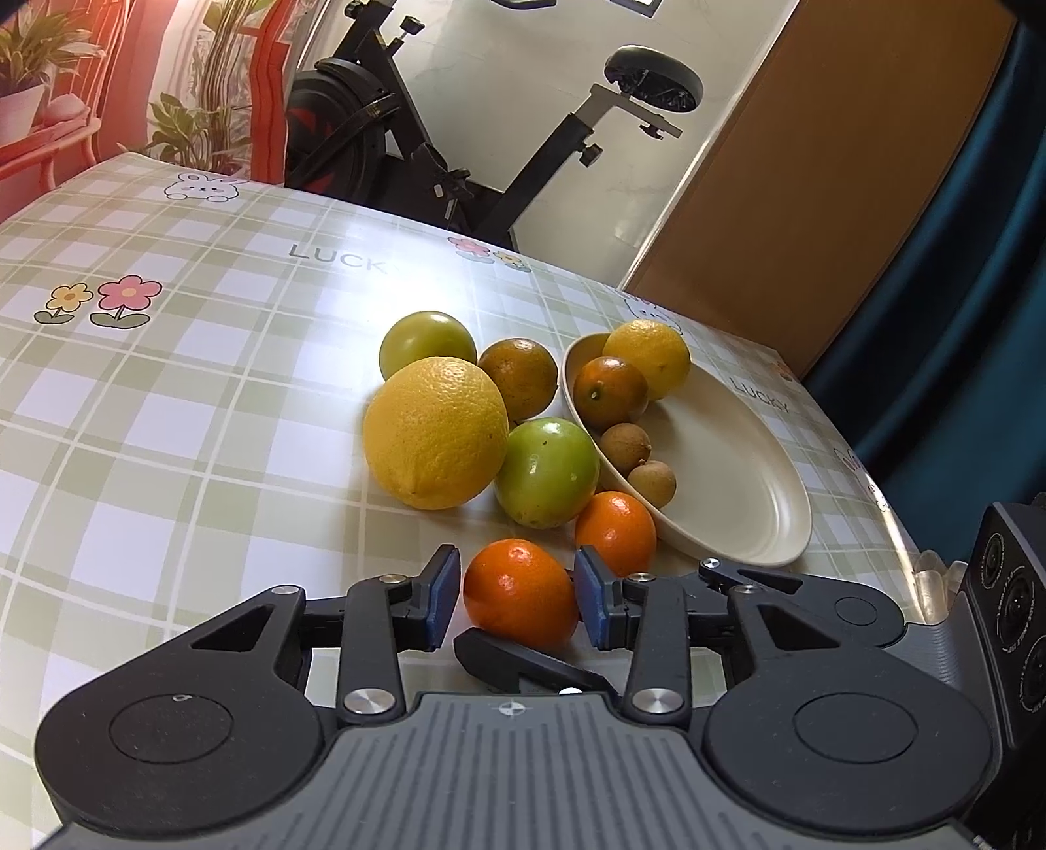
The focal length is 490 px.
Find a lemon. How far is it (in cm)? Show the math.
Location: (437, 420)
Edges: (435, 357), (435, 509)
Size in pixels = 509 − 357 = 152 px
True size ≈ 5.6 cm
Distance = focal length × true size / size in pixels = 490 × 5.6 / 152 = 18.1 cm
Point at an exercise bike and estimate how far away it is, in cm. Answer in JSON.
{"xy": [343, 107], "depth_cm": 87.6}
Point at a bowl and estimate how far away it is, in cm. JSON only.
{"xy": [742, 503], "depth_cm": 29.3}
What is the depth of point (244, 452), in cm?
17.6
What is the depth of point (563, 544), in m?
0.210
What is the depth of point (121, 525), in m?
0.129
